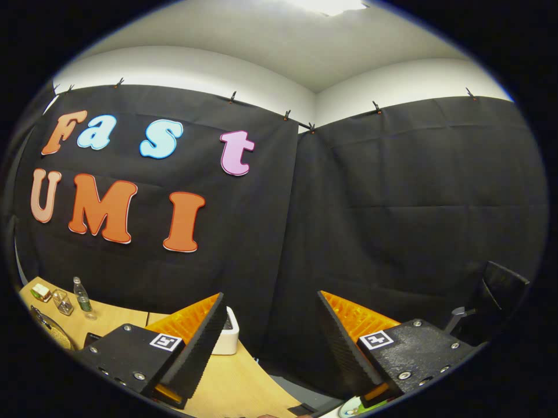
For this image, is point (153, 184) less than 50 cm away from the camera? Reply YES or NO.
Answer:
NO
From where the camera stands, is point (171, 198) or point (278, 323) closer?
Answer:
point (171, 198)
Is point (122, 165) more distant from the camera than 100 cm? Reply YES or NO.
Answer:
NO
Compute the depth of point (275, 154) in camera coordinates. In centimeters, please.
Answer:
109.0 cm
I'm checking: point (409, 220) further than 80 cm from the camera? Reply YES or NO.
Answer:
NO
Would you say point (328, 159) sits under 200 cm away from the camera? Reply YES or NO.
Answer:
YES
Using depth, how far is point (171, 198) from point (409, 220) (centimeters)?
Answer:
101.4 cm
